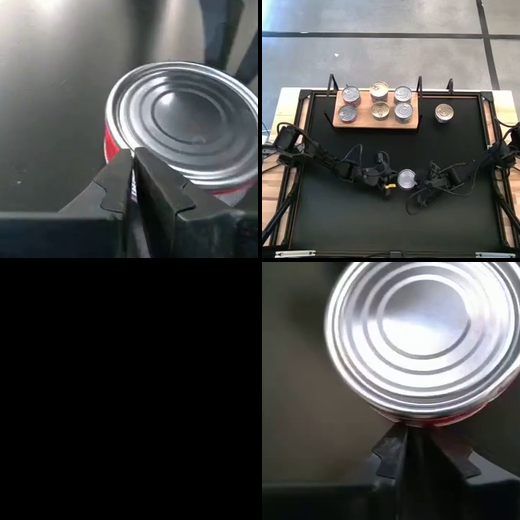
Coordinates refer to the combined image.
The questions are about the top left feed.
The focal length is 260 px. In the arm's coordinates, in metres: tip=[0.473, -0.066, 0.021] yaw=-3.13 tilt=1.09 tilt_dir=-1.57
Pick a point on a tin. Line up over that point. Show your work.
Tin: pixel (193, 126)
Spot straight below the gripper: (132, 193)
Offset right in the image ~ 0.027 m
Offset up in the image ~ 0.019 m
Image right, in the arm's axes = (cos(yaw), sin(yaw)) = (cos(-3.13), sin(-3.13)) = (-1.000, -0.012)
Image up, in the arm's axes = (-sin(yaw), cos(yaw)) = (0.012, -1.000)
Move = offset right * image right + offset up * image up = 0.027 * (-1.000, -0.012) + 0.019 * (0.012, -1.000) = (-0.027, -0.019) m
New position = tip + move = (0.473, -0.066) + (-0.027, -0.019) = (0.446, -0.085) m
Length of the move = sqrt((-0.027)**2 + (-0.019)**2) = 0.033 m
Lined up before the move (within 0.02 m)? 0.033 >= 0.02, so no
